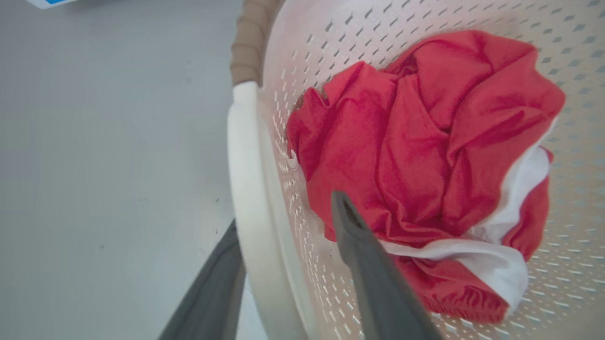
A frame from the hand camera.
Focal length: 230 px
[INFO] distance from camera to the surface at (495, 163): 13.9 cm
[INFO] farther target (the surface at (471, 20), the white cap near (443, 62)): white cap not visible
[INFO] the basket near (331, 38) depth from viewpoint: 13.9 cm
